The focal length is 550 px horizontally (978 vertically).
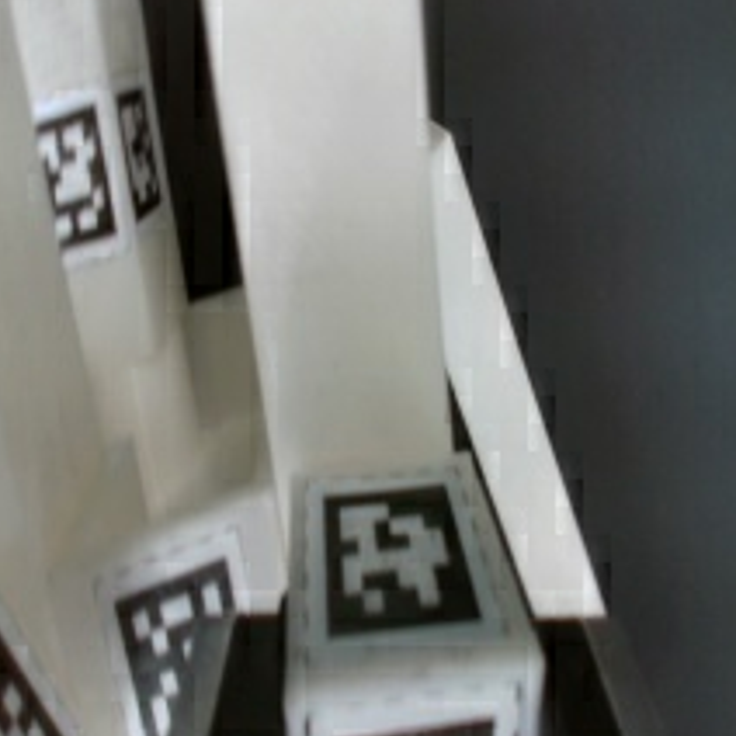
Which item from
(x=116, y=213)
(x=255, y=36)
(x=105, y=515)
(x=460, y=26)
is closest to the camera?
(x=255, y=36)

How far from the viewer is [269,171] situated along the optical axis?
0.084 metres

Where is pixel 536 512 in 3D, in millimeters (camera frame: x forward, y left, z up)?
(179, -55, -26)

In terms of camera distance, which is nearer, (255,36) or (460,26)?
(255,36)

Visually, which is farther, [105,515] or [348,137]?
[105,515]

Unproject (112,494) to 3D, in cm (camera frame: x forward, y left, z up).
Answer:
(11.4, 5.3, -1.5)

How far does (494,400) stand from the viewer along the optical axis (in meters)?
0.170

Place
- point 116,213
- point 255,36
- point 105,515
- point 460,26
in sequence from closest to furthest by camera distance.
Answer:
point 255,36
point 105,515
point 116,213
point 460,26

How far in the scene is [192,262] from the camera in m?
0.185

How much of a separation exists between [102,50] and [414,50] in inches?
3.97

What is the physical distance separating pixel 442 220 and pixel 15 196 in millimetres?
104

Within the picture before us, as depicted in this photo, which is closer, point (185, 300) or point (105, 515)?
point (105, 515)

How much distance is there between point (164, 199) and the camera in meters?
0.177

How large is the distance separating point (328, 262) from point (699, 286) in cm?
17.3

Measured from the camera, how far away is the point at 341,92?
0.083 metres

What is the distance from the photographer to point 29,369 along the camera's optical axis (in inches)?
3.82

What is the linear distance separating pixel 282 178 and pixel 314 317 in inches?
0.52

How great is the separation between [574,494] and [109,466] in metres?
0.166

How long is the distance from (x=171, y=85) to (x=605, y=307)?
0.157 meters

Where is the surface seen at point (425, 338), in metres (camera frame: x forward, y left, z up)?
(0.091, -0.010, 0.003)

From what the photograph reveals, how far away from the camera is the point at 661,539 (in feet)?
0.723

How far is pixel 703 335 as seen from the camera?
0.677 feet

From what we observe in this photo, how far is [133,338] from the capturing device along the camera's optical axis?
0.520 ft
